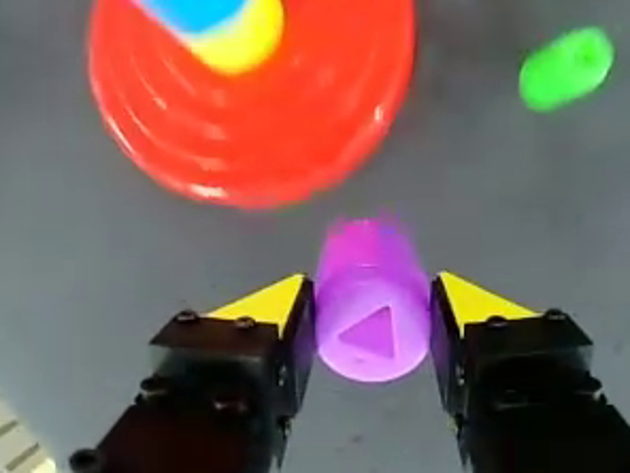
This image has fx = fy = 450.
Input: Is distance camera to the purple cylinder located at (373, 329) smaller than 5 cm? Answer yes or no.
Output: no
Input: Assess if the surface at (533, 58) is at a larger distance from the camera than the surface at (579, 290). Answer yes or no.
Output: no
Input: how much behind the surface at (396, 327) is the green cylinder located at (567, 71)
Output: 6.0 cm
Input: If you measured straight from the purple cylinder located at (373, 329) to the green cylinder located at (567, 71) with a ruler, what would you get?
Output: 14.0 cm
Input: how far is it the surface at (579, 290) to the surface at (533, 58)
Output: 13.0 cm
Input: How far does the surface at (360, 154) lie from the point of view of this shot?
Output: 20.4 cm
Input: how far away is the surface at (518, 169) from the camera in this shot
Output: 21.1 cm
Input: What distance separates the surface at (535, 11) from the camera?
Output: 19.5 cm
